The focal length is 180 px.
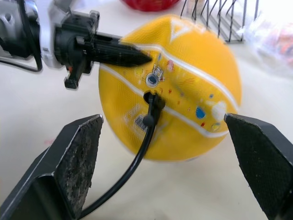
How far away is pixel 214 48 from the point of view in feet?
0.598

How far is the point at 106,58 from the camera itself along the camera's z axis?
0.204 m

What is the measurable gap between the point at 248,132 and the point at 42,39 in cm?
19.1

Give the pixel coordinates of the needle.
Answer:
[153, 102]

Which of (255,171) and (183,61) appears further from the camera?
(183,61)

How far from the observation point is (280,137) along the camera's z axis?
0.225 feet

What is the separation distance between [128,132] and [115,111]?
0.031 metres

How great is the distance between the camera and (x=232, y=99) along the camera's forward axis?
175mm

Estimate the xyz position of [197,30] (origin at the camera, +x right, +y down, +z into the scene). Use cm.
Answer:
(5.2, -8.1, 18.6)

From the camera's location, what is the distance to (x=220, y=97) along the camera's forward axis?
17.0 centimetres

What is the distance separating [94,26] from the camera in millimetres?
191

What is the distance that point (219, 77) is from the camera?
0.565 feet

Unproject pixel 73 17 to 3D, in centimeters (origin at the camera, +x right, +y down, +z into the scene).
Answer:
(-7.5, -9.2, 18.1)

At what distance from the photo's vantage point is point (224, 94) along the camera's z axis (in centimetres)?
17.0

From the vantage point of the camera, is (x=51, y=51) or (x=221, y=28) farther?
(x=221, y=28)

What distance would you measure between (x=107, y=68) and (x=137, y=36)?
5.2 cm

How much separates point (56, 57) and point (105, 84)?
0.060m

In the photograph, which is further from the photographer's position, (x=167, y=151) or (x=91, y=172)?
(x=167, y=151)
